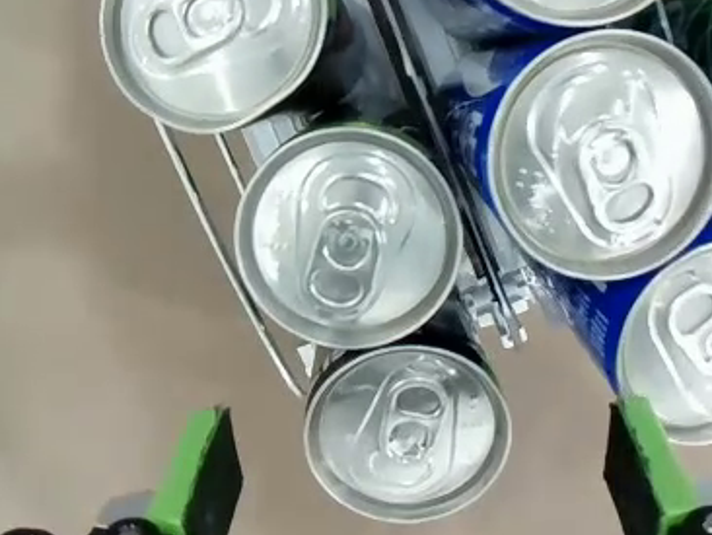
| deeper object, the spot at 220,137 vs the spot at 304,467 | The spot at 304,467 |
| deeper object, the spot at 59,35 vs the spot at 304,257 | The spot at 59,35 |
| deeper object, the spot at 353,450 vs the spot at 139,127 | The spot at 139,127 |
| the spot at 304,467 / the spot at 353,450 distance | 0.160 m |
